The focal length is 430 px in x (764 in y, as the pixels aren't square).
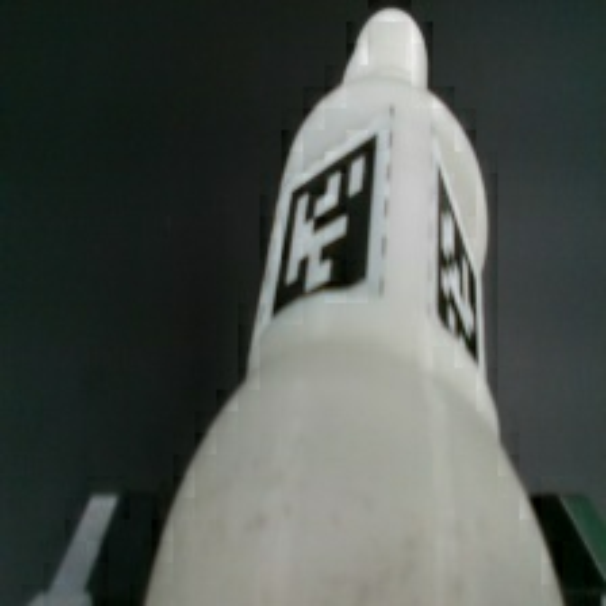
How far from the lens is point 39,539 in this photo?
0.163m

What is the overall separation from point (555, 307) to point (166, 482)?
187 millimetres

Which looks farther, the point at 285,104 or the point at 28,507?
the point at 285,104

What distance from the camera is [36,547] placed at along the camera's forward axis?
0.534ft

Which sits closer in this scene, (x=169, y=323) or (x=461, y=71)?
(x=169, y=323)

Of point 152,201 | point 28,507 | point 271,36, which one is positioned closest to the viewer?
point 28,507

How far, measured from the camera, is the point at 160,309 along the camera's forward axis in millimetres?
183

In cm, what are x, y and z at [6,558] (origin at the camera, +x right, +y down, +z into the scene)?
(-11.3, 5.5, 16.1)

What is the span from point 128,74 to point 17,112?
0.156ft

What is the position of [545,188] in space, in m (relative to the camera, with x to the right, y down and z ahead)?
(0.122, -0.032, 0.220)

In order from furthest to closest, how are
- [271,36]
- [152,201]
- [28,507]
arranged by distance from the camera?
[271,36], [152,201], [28,507]

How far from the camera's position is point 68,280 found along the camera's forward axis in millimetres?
180

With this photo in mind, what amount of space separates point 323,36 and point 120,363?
5.10 inches

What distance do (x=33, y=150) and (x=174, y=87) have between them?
0.202 ft

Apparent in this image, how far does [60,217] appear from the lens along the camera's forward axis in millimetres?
183

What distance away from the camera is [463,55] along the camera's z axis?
22.6 centimetres

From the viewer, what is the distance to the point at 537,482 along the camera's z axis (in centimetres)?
19.5

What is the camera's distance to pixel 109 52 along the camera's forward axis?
0.199 metres

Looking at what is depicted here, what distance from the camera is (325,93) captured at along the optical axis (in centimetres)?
21.0

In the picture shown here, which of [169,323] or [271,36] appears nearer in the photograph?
[169,323]

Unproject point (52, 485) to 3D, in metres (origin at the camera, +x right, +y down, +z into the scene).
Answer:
(-0.099, 0.041, 0.167)

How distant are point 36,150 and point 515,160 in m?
0.227
